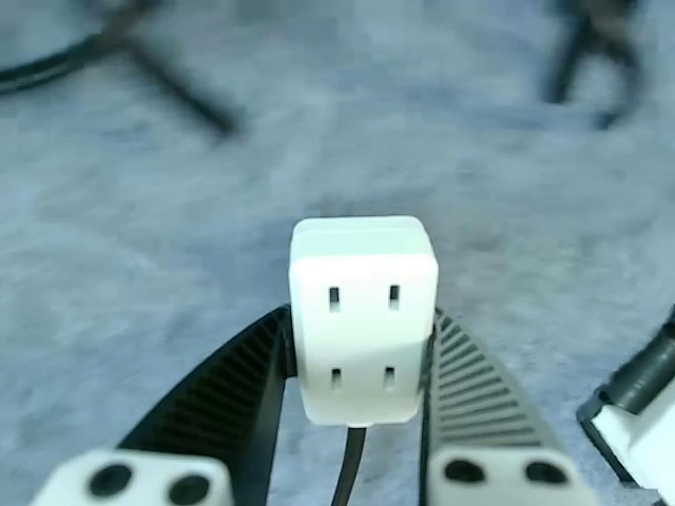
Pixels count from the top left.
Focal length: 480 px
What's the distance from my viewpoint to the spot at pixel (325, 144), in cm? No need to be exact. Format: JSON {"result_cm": 12}
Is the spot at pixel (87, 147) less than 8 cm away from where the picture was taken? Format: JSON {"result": false}
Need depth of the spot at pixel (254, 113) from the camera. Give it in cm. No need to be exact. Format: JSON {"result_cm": 11}
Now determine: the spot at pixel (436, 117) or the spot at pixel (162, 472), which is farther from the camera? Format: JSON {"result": "spot at pixel (436, 117)"}
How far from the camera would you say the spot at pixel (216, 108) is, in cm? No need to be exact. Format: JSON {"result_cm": 11}
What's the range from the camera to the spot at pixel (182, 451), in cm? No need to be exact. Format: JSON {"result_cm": 8}
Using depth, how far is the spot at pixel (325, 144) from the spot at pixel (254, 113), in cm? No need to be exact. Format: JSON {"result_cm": 2}
